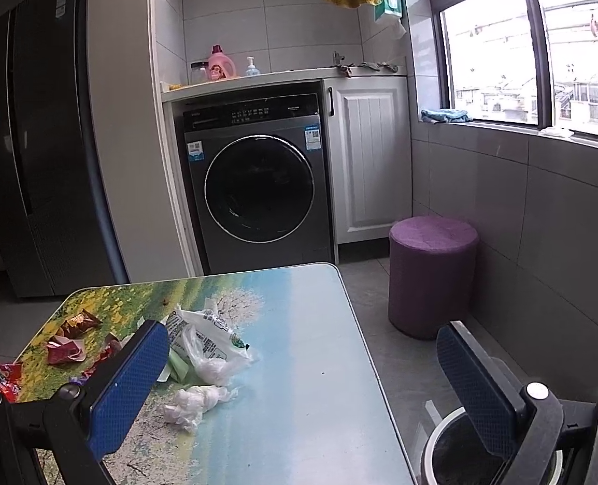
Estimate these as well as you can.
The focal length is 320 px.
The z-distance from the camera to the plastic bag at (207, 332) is 37.6 cm.
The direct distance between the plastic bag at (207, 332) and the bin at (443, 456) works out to 47.8 cm.
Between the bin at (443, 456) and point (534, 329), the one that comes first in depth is the bin at (443, 456).
